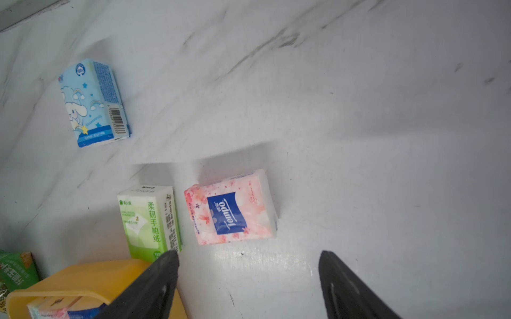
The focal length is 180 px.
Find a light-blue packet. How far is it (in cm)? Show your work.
Pixel: (92, 104)
Edge pixels: (66, 110), (119, 94)
Span in pixels = sqrt((119 - 66)^2 + (110 - 94)^2) = 55 px
Actual span: about 5.6 cm
Distance = focal length * actual span / span in pixels = 180 * 5.6 / 55 = 18.3 cm
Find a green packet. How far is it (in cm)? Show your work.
Pixel: (150, 220)
Edge pixels: (124, 227), (176, 218)
Span in pixels = sqrt((176 - 124)^2 + (227 - 218)^2) = 53 px
Actual span: about 5.5 cm
Distance = focal length * actual span / span in pixels = 180 * 5.5 / 53 = 18.7 cm
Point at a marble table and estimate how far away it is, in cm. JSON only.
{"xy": [359, 138], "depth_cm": 13.8}
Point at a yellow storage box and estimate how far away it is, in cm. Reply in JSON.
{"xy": [83, 278], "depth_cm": 20.1}
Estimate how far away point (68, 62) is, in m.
0.214
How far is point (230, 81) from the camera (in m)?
0.160
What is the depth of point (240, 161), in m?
0.170
